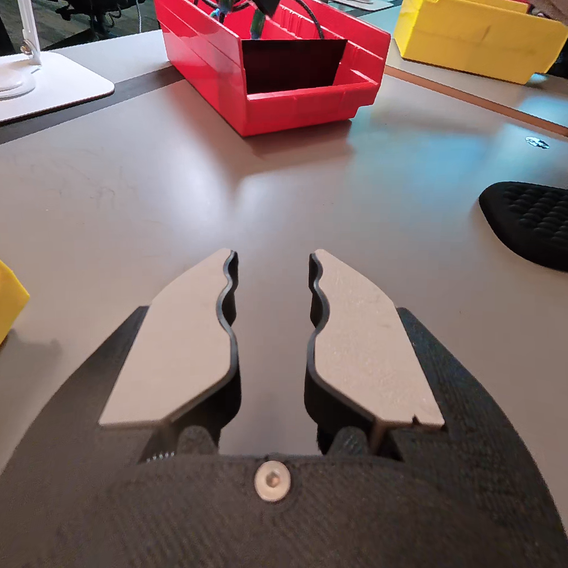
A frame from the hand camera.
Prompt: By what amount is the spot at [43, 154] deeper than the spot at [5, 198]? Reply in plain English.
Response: Estimated 1.6 inches.

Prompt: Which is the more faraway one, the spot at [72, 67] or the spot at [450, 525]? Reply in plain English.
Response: It would be the spot at [72, 67].

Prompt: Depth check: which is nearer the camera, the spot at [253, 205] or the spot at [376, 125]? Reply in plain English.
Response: The spot at [253, 205] is closer to the camera.

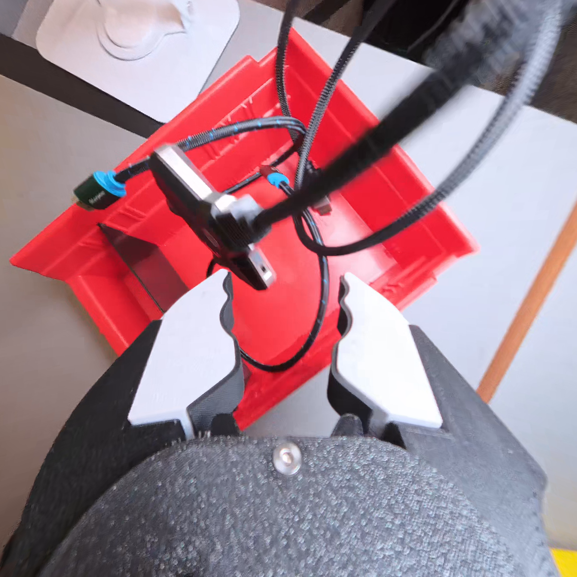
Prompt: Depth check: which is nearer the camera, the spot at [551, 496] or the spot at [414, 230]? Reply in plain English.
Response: The spot at [414, 230] is closer to the camera.

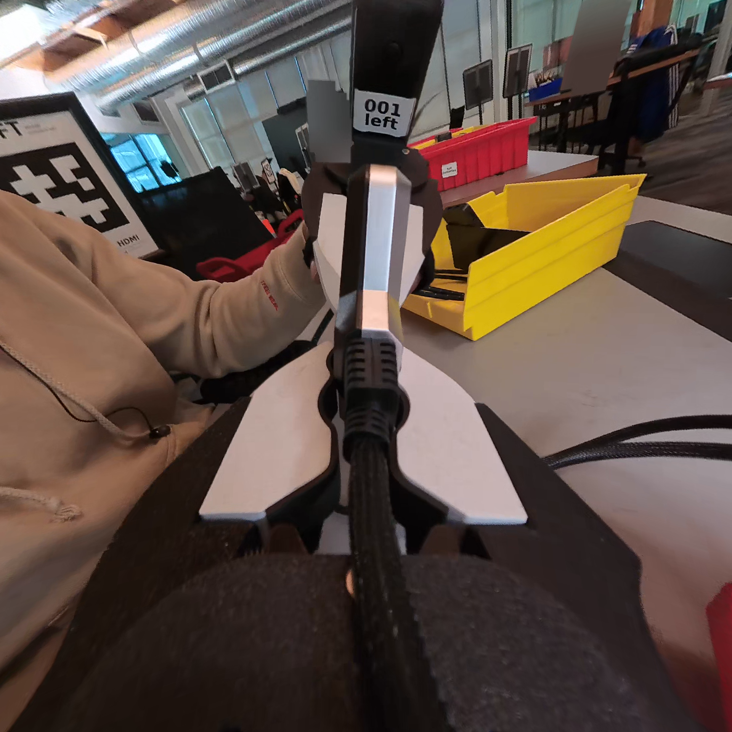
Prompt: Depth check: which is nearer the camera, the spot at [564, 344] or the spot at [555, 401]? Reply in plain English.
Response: The spot at [555, 401] is closer to the camera.

